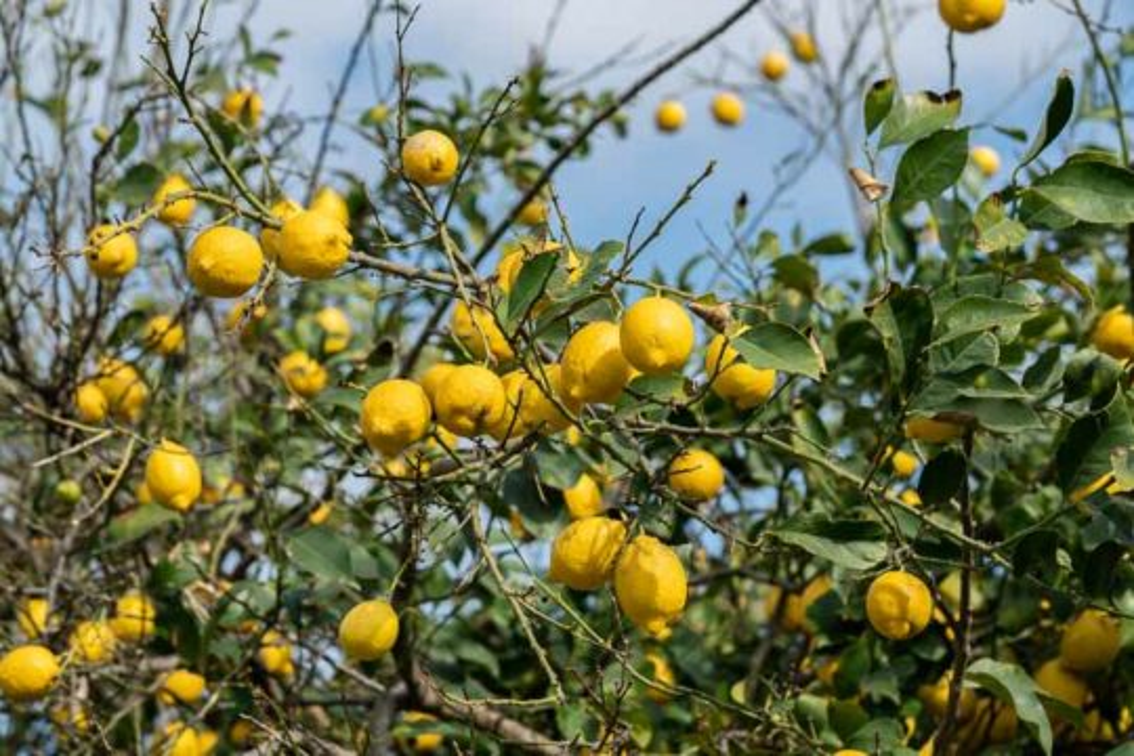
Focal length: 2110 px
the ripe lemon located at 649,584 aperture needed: 0.06 m.
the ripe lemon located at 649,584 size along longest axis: 0.08 m.
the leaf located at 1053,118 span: 0.09 m.
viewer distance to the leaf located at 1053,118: 1.84 m.
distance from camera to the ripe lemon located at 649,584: 1.71 m.
